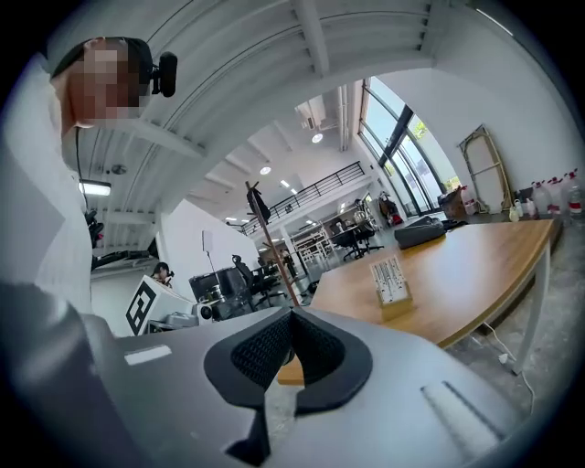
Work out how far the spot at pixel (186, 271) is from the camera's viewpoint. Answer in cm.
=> 228.8 cm
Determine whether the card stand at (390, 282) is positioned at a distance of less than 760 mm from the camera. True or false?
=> True
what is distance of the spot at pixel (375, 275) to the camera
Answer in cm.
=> 40.2 cm
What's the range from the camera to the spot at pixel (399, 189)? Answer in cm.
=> 399.4 cm
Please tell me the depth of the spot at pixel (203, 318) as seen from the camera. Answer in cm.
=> 14.9 cm
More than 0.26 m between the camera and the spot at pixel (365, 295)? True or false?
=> True
